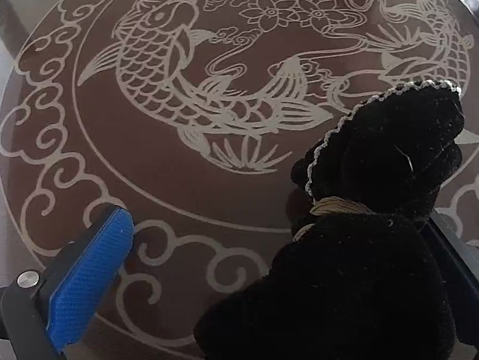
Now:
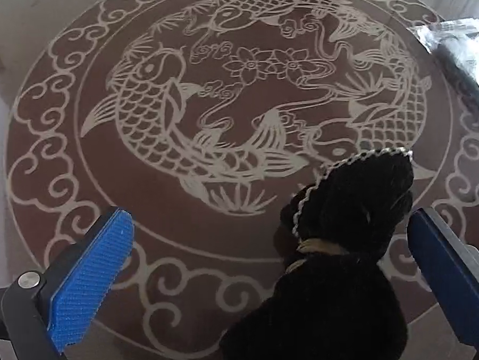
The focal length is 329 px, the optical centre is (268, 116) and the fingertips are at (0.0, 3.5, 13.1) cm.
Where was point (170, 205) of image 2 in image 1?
[164, 158]
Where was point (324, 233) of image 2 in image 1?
[346, 190]
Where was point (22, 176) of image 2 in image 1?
[13, 127]
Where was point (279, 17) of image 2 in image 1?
out of view
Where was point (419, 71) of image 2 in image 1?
[460, 28]
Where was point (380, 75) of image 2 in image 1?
[417, 29]
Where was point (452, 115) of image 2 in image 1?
out of view
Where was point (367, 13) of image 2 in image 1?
out of view
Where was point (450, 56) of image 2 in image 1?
out of view
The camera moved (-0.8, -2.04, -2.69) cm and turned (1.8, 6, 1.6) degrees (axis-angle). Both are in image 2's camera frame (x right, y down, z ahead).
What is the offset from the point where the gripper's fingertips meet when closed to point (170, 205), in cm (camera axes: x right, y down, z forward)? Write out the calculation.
Match in image 1: (164, 158)
Lens distortion: small
Corrected for the turn = (164, 158) rotated by (-1.8, -6, -1.6) degrees = (125, 174)
Parallax in x = 125 - 170 = -45 px
Pixels from centre = 125 - 268 = -143 px
Depth = (focal length × move right - pixels from centre × move ahead) / parallax = (329 × (-0.8) - (-143) × (-2.69)) / (-45) = (-263.2 - 384.67) / (-45) = -647.87 / (-45) = 14.4 cm
Right of the camera ≈ -4.6 cm
Down from the camera ≈ 4.1 cm
From the fingertips = (right, down, depth) - fingertips = (-4.6, 4.1, 14.4) - (0.0, 3.5, 13.1) = (-4.6, 0.6, 1.3) cm
Would the fingertips close on that exact spot? maybe
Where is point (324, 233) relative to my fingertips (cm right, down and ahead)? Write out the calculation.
Match in image 1: (346, 190)
Lens distortion: too large to triangulate
Depth by eye ≈ 11.0 cm
Right of the camera ≈ 2.0 cm
Down from the camera ≈ 4.2 cm
From the fingertips = (right, down, depth) - fingertips = (2.0, 4.2, 11.0) - (0.0, 3.5, 13.1) = (2.0, 0.7, -2.1) cm
Would the fingertips close on that exact spot? yes
